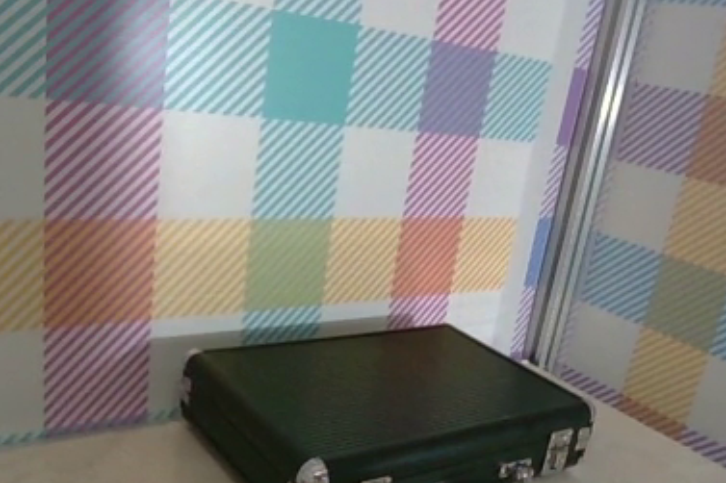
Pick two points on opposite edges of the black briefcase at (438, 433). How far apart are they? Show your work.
Real size ≈ 30.9 cm
Edges: (221, 456), (591, 418)
Size in pixels = √((591 − 221)² + (456 − 418)²) = 372 px
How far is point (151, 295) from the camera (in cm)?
63.6
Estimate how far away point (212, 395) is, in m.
0.582
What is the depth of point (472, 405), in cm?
61.3
